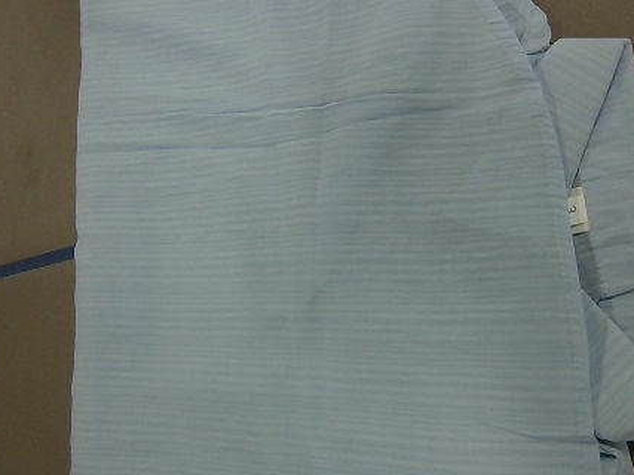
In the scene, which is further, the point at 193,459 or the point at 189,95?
the point at 189,95

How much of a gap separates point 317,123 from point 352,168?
42 mm

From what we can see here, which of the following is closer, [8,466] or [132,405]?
[132,405]

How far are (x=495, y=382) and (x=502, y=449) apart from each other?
0.113 feet

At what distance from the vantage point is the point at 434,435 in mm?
374

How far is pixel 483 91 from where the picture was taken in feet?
1.313

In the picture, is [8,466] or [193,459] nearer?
[193,459]

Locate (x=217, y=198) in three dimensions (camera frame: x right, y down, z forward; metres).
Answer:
(-0.067, -0.027, 0.468)

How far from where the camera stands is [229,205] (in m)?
0.462

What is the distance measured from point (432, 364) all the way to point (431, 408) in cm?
2.4

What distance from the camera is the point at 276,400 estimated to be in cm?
42.0

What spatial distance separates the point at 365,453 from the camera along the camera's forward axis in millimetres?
389

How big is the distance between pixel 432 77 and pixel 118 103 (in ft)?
0.806

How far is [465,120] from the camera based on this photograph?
0.402 m

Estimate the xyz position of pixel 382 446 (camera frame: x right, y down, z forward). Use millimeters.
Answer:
(37, 118, 386)

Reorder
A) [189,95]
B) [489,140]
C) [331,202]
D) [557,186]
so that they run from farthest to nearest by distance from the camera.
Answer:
[189,95]
[331,202]
[489,140]
[557,186]

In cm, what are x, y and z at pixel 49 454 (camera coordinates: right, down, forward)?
(-18.5, 15.1, 49.1)

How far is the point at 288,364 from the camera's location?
0.421 metres

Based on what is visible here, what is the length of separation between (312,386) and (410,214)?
11.8 cm

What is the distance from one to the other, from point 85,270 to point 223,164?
0.427 ft

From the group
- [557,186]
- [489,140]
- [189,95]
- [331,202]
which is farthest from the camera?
[189,95]

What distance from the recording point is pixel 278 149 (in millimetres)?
455

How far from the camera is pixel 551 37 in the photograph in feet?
1.272
